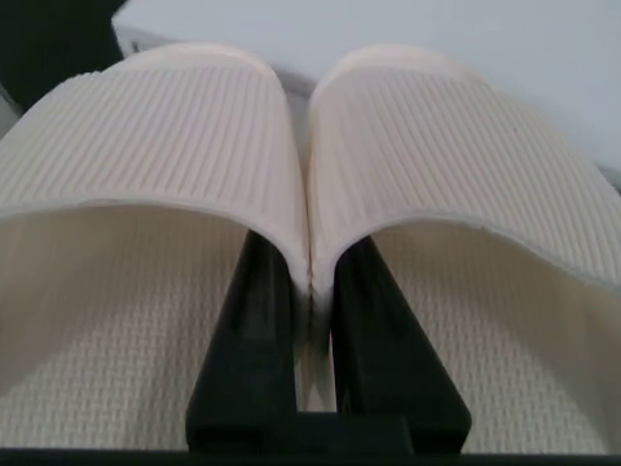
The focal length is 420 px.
How far does the point at (161,321) lie from the point of view of this shot (inches)? Just the number. -> 8.0
Is the gap between the camera and the point at (139,232) smaller than 6 inches? -> No.
Checking: how far is the point at (501,82) from my camera right now (inches)? Just the number. -> 11.6
